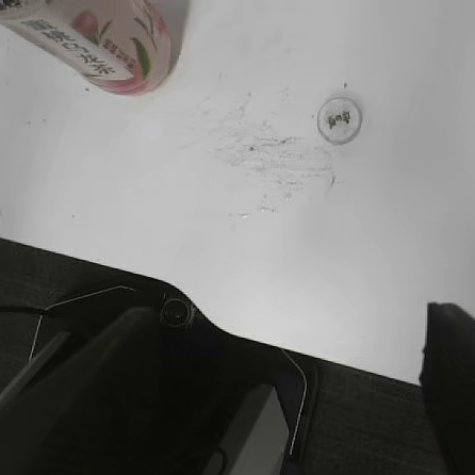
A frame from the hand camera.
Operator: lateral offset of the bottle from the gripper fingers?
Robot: left by 95 mm
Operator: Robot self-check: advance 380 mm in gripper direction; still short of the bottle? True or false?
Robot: false
